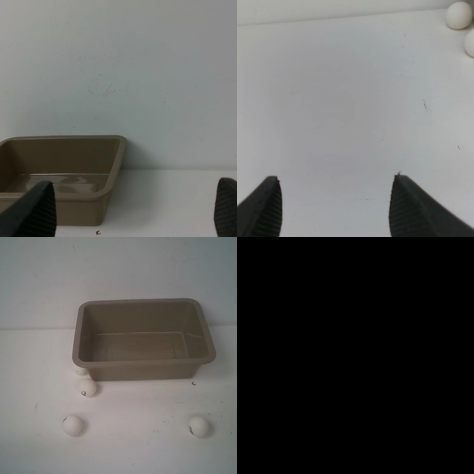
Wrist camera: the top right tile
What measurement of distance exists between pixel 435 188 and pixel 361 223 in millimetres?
76

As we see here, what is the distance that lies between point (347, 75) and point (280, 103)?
103 millimetres

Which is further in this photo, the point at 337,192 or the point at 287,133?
the point at 287,133

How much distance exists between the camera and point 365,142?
326 mm

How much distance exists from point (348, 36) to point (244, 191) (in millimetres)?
319

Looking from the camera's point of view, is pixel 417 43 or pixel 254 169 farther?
pixel 417 43

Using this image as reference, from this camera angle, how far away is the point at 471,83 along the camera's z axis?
0.394 meters

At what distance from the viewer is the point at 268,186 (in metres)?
0.101

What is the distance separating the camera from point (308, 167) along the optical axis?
30.3 cm

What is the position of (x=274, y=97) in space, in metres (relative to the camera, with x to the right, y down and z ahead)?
(-0.108, -0.028, 0.393)

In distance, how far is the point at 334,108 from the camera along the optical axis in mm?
369

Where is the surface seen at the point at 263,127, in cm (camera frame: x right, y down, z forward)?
(-10.9, 1.1, 35.0)

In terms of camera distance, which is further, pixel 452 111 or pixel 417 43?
pixel 417 43

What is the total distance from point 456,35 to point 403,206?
0.438m

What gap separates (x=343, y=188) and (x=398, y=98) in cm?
14.6

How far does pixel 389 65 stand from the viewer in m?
0.436

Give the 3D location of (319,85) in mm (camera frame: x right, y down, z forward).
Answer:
(-49, -46, 408)

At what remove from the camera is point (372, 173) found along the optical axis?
29.5 cm

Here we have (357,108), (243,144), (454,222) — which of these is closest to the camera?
(454,222)

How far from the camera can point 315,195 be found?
0.278 metres

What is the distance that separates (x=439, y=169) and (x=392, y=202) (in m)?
0.195

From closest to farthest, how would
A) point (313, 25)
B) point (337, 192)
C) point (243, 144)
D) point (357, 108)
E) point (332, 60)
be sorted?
point (337, 192), point (243, 144), point (357, 108), point (332, 60), point (313, 25)

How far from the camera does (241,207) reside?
0.287ft
